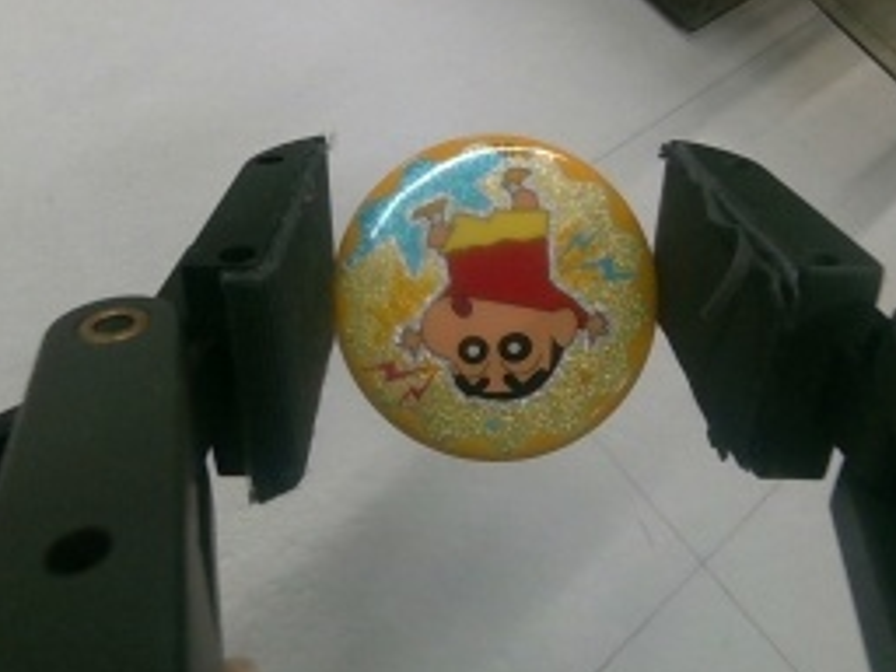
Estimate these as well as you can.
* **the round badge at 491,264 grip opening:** 4.0 cm
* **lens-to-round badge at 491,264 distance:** 9.2 cm
